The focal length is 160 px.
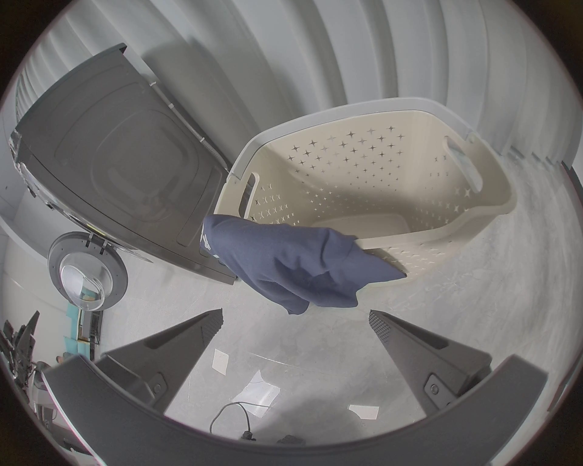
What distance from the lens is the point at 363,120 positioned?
0.242 m

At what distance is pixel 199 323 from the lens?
7.5cm

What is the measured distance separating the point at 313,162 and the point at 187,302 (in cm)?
80.2

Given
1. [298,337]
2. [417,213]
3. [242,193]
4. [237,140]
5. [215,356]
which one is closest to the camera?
[242,193]

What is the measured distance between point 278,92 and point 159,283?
1223 millimetres

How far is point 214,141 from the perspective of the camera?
0.545 m

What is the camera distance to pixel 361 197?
42.7 centimetres

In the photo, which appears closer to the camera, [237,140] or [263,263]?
[263,263]

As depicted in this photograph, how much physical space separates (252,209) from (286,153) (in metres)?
0.152

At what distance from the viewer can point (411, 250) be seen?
171 mm

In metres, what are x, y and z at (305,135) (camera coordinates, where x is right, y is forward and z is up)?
(0.027, 0.290, 0.198)

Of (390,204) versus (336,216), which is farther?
(336,216)

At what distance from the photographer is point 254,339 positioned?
0.447m

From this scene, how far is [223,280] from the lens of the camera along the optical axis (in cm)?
51.7

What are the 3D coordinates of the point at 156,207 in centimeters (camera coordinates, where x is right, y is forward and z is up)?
(-33.9, 31.7, 6.3)

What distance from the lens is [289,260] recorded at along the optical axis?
0.506 ft

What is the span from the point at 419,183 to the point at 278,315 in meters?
0.526

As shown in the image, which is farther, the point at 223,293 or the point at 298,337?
the point at 223,293

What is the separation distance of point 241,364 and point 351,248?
0.552 meters

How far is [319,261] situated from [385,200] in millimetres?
375

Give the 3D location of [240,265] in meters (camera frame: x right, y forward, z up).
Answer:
(-0.060, 0.178, -0.039)

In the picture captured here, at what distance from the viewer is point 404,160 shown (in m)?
0.285

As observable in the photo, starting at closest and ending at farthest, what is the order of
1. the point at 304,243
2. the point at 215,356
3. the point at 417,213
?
the point at 304,243 → the point at 417,213 → the point at 215,356
